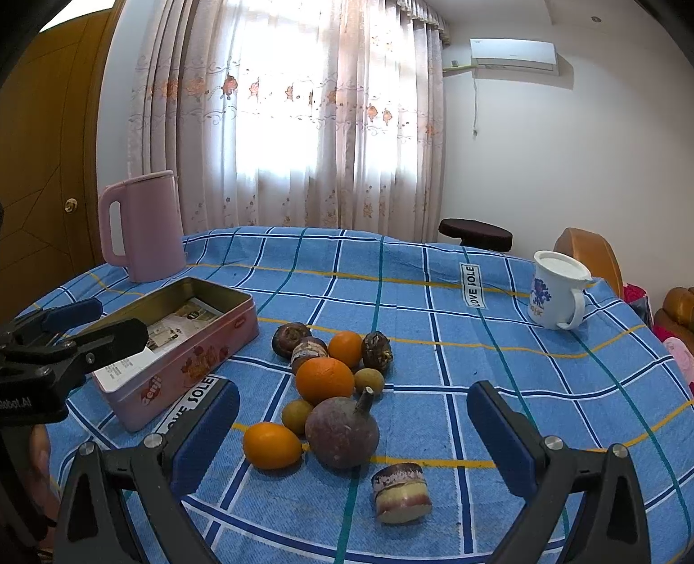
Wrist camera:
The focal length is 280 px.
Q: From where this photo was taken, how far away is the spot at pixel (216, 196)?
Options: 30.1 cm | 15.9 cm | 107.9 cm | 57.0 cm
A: 107.9 cm
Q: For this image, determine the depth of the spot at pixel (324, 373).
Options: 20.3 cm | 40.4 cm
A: 20.3 cm
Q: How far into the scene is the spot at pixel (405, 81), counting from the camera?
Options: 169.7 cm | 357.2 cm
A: 169.7 cm
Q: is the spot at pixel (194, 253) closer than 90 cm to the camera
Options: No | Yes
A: Yes
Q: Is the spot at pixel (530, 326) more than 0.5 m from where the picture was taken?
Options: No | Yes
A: No
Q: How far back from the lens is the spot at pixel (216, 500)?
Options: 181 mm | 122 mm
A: 122 mm
